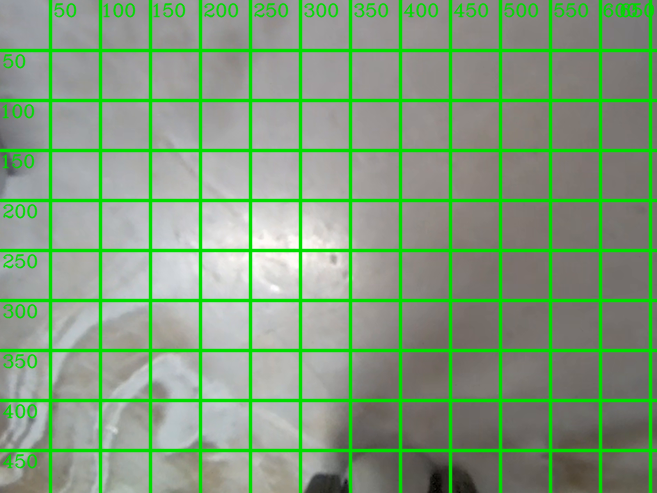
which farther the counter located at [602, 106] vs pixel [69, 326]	pixel [69, 326]
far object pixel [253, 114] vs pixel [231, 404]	pixel [231, 404]
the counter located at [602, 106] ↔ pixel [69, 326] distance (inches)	4.0
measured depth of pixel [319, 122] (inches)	2.6
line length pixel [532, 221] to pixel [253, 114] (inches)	1.7
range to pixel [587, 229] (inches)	2.4
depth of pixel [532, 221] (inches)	2.5
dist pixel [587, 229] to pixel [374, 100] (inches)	1.3
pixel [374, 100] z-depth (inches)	2.4
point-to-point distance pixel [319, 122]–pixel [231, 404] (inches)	2.4
